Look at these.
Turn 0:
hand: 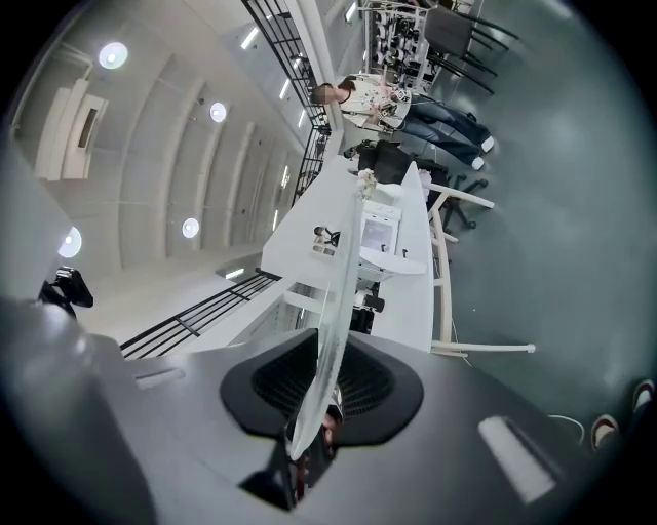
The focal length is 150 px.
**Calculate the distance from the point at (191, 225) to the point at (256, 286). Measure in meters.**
2.46

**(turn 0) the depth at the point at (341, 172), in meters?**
4.11

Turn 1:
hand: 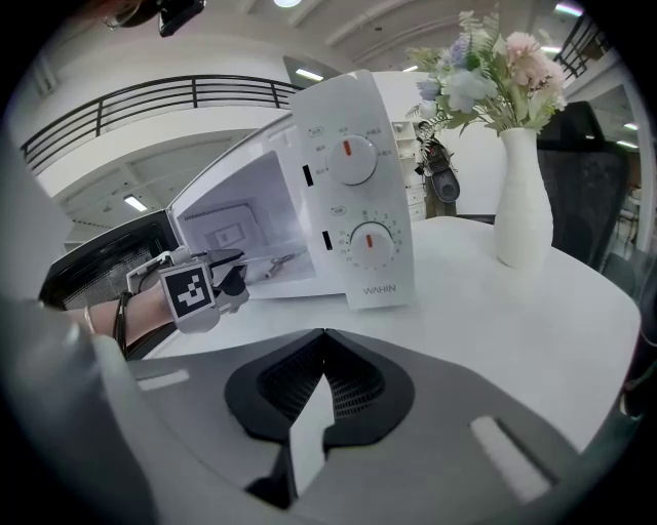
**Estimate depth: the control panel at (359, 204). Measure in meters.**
0.13

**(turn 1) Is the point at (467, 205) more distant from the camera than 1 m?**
yes

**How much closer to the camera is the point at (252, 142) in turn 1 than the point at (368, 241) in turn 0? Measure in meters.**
0.78

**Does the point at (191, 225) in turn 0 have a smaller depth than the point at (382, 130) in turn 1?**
no

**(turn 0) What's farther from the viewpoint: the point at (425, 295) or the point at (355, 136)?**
point at (355, 136)

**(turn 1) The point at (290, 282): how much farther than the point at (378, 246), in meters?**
0.11

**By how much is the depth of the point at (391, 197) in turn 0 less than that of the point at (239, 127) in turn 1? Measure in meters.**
0.70

